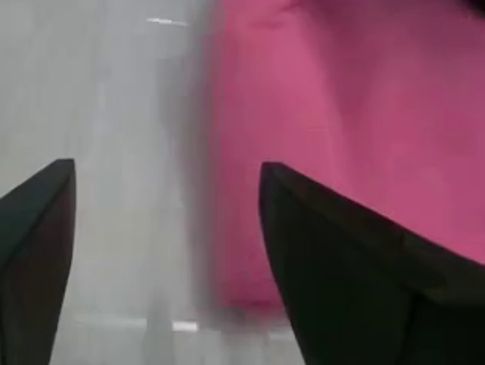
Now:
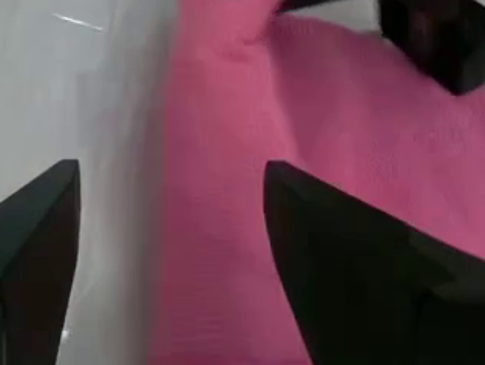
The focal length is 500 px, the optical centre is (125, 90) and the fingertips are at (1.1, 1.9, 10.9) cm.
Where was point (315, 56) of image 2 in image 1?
[363, 15]
